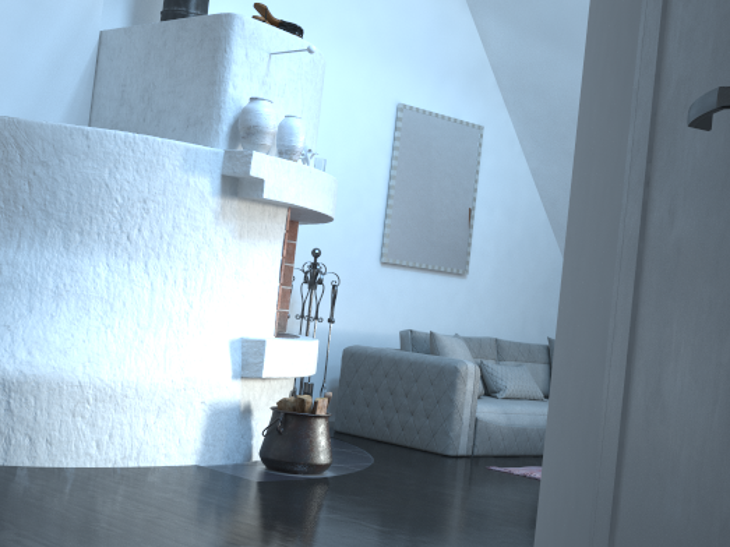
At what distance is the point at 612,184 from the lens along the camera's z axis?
7.53ft

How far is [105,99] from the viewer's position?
703cm

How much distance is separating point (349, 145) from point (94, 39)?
2312 millimetres

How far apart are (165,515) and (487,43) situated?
19.7 ft

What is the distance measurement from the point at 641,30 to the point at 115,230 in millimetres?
4218

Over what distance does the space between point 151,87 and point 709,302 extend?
556cm

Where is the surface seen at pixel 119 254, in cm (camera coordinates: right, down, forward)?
(-119, -9, 598)

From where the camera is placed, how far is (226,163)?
6.27 m

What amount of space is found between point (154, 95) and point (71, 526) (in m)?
3.03

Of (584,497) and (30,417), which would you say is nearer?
(584,497)

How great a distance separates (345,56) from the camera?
28.8 ft

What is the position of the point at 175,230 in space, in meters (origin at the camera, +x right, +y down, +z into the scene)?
(-0.94, -0.21, 6.13)

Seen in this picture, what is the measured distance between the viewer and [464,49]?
380 inches

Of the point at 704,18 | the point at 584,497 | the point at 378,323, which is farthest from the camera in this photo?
the point at 378,323

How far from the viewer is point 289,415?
20.7ft

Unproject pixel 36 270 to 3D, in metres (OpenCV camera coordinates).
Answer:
(-1.55, -0.02, 5.80)

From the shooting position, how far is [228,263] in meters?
6.35

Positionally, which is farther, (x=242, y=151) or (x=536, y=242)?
(x=536, y=242)

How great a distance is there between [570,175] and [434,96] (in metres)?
1.40

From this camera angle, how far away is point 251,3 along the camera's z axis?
815cm

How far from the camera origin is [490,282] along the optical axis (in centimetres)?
1004

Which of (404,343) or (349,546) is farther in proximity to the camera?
(404,343)

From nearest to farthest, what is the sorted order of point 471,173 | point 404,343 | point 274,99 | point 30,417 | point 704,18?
point 704,18 < point 30,417 < point 274,99 < point 404,343 < point 471,173
